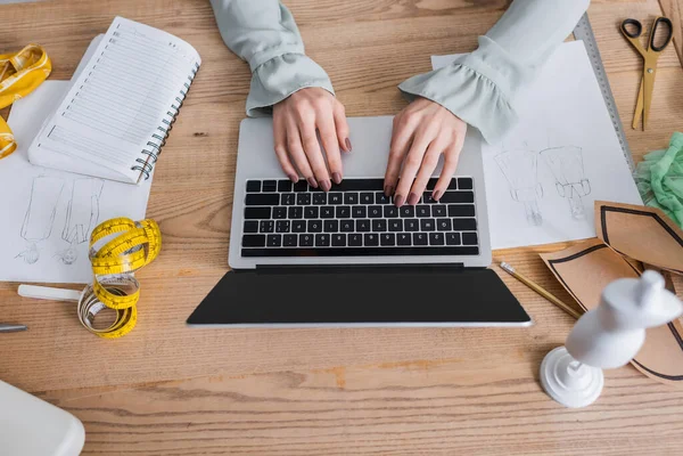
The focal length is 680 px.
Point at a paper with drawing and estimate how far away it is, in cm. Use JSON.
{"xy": [554, 157], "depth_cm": 81.8}
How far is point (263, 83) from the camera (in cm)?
85.7
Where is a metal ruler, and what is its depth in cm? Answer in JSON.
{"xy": [603, 82], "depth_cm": 85.8}
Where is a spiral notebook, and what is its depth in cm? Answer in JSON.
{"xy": [120, 106], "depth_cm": 86.4}
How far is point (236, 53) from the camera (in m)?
0.905
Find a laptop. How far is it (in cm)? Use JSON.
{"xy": [355, 246], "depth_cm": 77.4}
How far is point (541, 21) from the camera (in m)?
0.842
